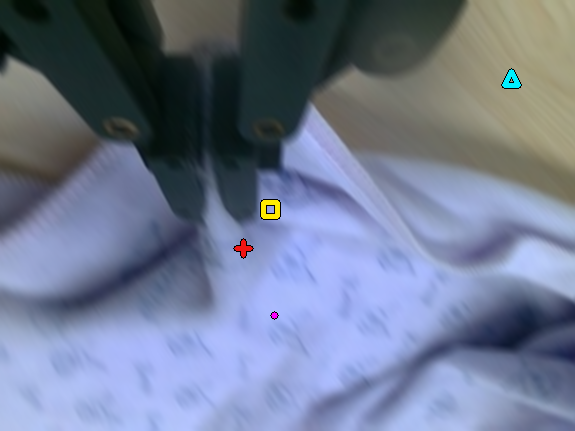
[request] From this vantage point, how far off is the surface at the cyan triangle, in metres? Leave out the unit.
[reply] 0.188
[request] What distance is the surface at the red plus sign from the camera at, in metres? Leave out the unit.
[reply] 0.140
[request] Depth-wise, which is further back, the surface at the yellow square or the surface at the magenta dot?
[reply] surface at the magenta dot
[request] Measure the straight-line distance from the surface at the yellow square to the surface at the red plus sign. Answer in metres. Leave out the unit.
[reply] 0.017
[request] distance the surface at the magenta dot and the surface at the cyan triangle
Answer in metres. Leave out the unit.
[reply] 0.156
